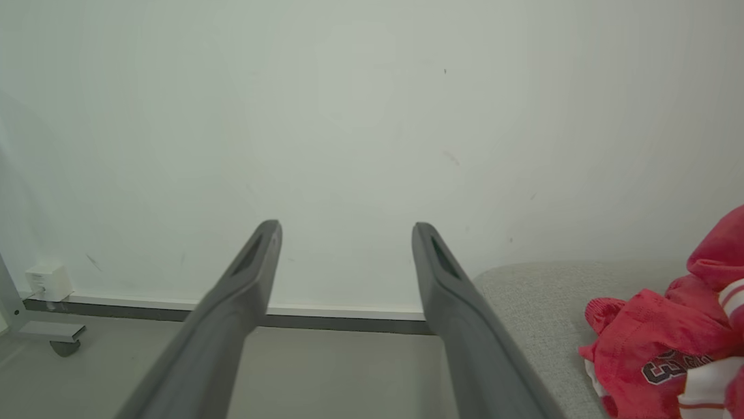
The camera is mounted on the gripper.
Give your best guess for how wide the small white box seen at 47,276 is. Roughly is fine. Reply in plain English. I'd put it at 10 centimetres.
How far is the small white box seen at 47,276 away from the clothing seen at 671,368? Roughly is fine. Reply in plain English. Approximately 119 centimetres.
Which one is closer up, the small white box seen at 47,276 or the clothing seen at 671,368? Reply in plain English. Looks like the clothing.
